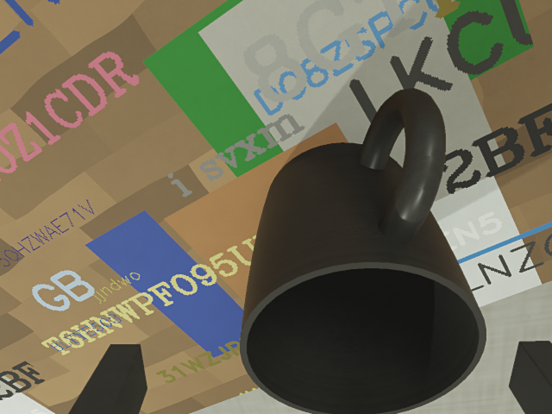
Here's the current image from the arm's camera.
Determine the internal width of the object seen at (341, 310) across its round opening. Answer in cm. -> 7
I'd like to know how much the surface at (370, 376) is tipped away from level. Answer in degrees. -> 89
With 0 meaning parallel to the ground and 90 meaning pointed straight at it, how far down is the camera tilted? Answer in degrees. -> 54
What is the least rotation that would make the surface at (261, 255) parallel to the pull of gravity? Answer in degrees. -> 2
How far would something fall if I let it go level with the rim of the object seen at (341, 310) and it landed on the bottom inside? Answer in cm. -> 7
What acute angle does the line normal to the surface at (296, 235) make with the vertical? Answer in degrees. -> 88
